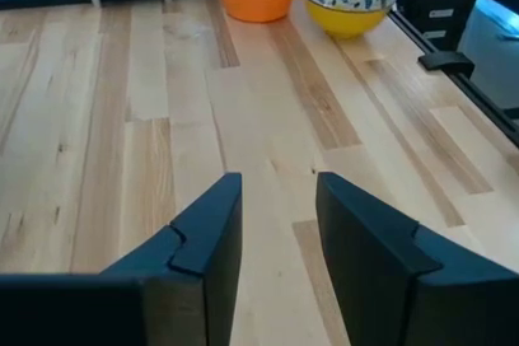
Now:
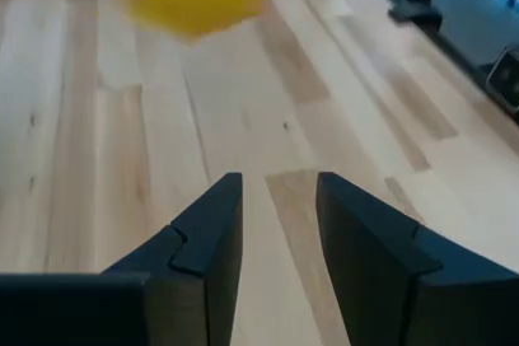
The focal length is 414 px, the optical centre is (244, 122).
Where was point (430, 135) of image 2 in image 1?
[463, 189]
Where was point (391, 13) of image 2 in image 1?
[421, 60]
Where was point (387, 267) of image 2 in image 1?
on the gripper
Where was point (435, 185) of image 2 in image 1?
[469, 243]
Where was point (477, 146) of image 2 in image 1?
[513, 204]
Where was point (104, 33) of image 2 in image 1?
[135, 65]
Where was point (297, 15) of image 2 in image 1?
[326, 57]
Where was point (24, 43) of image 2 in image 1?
[57, 70]
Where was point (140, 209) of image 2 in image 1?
hidden
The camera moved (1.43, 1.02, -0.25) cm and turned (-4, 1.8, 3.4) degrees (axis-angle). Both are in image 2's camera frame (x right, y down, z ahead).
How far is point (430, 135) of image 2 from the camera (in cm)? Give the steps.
Match in image 1: (463, 189)
Lens distortion: small
With the camera's turn undone = (463, 189) rotated by (4, -1.8, -3.4) degrees = (448, 146)
Parallax in x = 448 − 430 = 18 px
Pixels from centre = 448 − 244 = 204 px
Depth = (focal length × move right − pixels from centre × move ahead) ÷ parallax = (414 × 1.43 − 204 × (-0.25)) ÷ 18 = (592.02 − (-51)) ÷ 18 = 643.02 ÷ 18 = 35.7 cm
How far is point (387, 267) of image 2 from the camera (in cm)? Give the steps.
Match in image 1: it moves with the camera, so can't triangulate
Depth by eye ≈ 6.6 cm
